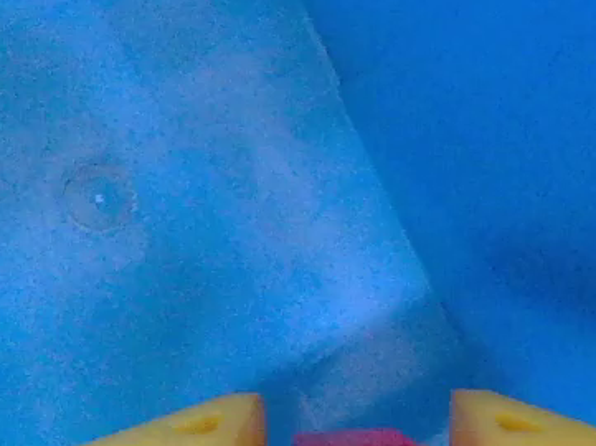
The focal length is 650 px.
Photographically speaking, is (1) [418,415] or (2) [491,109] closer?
(2) [491,109]

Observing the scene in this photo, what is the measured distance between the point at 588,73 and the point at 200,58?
0.103m

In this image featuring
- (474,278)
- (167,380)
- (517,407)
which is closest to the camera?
(517,407)

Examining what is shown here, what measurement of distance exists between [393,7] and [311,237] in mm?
68

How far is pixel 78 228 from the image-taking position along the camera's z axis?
15.2 centimetres

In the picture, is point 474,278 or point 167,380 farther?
point 167,380

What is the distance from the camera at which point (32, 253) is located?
0.151 meters

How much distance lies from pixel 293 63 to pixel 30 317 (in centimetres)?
8.4

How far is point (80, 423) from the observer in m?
0.155

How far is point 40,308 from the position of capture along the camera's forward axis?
15.2 cm

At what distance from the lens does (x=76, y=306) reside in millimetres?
153

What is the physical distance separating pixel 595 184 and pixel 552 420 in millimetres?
30

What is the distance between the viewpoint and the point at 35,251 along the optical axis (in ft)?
0.496

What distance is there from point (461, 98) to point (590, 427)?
0.169ft

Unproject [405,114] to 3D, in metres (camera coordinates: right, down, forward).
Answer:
(0.021, -0.021, 0.126)

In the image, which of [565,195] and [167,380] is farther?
[167,380]

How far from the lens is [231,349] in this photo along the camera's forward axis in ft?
0.523

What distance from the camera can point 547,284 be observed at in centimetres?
10.6

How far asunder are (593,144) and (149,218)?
0.347 feet

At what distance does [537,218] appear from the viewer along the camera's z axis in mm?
97

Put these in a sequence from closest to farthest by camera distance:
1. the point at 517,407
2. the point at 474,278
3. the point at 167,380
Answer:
the point at 517,407, the point at 474,278, the point at 167,380

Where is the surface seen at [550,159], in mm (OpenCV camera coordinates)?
(35, -9, 86)

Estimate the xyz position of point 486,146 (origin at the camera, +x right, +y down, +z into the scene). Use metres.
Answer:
(0.030, -0.012, 0.102)
